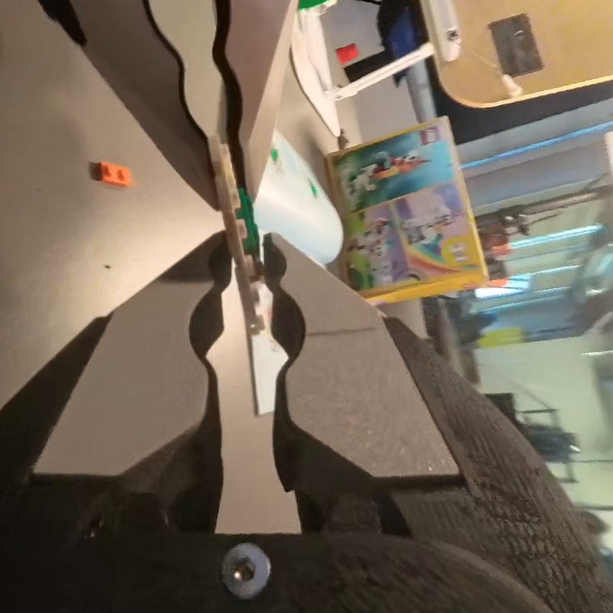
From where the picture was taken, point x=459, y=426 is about 7.7 cm away.
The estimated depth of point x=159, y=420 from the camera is 7.2 cm.
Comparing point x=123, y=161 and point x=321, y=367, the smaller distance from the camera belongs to point x=321, y=367.
